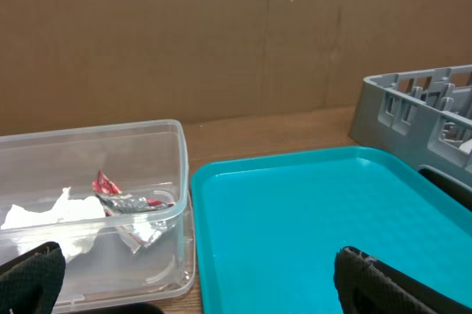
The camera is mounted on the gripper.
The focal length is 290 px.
* **the teal plastic tray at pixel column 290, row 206 offset left or right of the gripper:** right: 11 cm
* **axial distance tip to the teal plastic tray:** 23 cm
